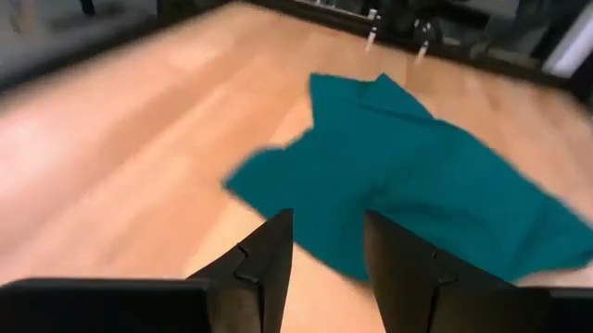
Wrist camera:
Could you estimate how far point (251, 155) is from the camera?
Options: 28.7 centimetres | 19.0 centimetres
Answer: 28.7 centimetres
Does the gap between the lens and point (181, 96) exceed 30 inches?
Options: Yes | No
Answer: No
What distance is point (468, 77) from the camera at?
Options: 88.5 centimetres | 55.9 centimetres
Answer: 55.9 centimetres
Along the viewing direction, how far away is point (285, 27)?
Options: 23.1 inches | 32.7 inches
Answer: 23.1 inches
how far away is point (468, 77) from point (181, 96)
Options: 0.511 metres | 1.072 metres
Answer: 0.511 metres
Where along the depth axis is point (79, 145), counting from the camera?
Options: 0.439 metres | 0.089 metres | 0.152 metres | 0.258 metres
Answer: 0.258 metres
